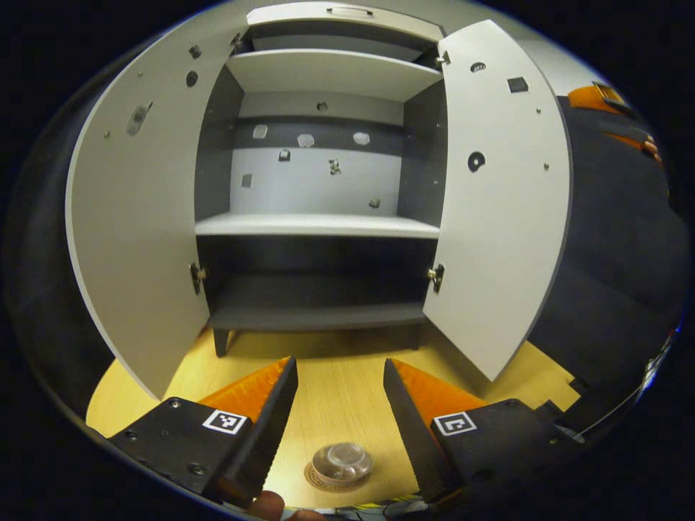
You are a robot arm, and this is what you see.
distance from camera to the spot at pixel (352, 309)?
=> 43.1 centimeters.
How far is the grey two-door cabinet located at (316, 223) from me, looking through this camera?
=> 36.9 centimeters.
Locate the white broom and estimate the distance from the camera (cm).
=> I can't answer that: there isn't a white broom in the photo.
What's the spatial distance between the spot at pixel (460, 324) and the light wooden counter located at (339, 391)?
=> 24.9 centimeters.
